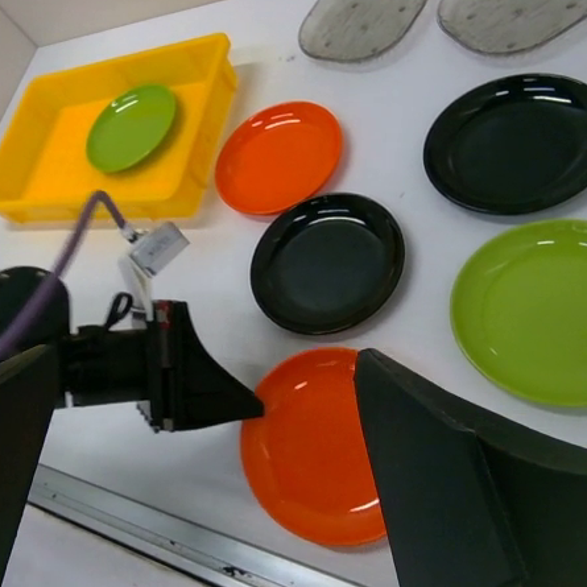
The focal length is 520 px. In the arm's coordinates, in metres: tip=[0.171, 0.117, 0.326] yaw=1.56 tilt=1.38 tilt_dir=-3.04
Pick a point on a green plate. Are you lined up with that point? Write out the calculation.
Green plate: pixel (542, 309)
Spot straight below the gripper: (412, 485)
Error right in the image ≈ 0.118 m
Error up in the image ≈ 0.123 m
Image right, in the arm's axes = (cos(yaw), sin(yaw)) = (cos(1.56), sin(1.56)) = (0.011, 1.000)
Image up, in the arm's axes = (-sin(yaw), cos(yaw)) = (-1.000, 0.011)
Move = error right × image right + error up × image up = 0.118 × (0.011, 1.000) + 0.123 × (-1.000, 0.011) = (-0.122, 0.119) m
Target = tip + move = (0.171, 0.117) + (-0.122, 0.119) = (0.049, 0.236) m
Distance to move = √((-0.122)² + 0.119²) = 0.170 m
Lined up (within 0.02 m)? 0.170 ≥ 0.02, so no
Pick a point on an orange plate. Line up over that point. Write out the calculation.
Orange plate: pixel (305, 455)
Spot straight below the gripper: (412, 485)
Error right in the image ≈ -0.079 m
Error up in the image ≈ 0.026 m
Image right, in the arm's axes = (cos(yaw), sin(yaw)) = (cos(1.56), sin(1.56)) = (0.011, 1.000)
Image up, in the arm's axes = (-sin(yaw), cos(yaw)) = (-1.000, 0.011)
Move = error right × image right + error up × image up = -0.079 × (0.011, 1.000) + 0.026 × (-1.000, 0.011) = (-0.027, -0.079) m
Target = tip + move = (0.171, 0.117) + (-0.027, -0.079) = (0.144, 0.038) m
Distance to move = √((-0.027)² + (-0.079)²) = 0.083 m
Lined up to begin with (within 0.02 m)? 0.083 ≥ 0.02, so no
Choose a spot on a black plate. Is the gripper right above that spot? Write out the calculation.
Black plate: pixel (524, 141)
Spot straight below the gripper: (412, 485)
Error right in the image ≈ 0.143 m
Error up in the image ≈ 0.285 m
Image right, in the arm's axes = (cos(yaw), sin(yaw)) = (cos(1.56), sin(1.56)) = (0.011, 1.000)
Image up, in the arm's axes = (-sin(yaw), cos(yaw)) = (-1.000, 0.011)
Move = error right × image right + error up × image up = 0.143 × (0.011, 1.000) + 0.285 × (-1.000, 0.011) = (-0.283, 0.146) m
Target = tip + move = (0.171, 0.117) + (-0.283, 0.146) = (-0.112, 0.263) m
Distance to move = √((-0.283)² + 0.146²) = 0.318 m
Lined up (within 0.02 m)? 0.318 ≥ 0.02, so no
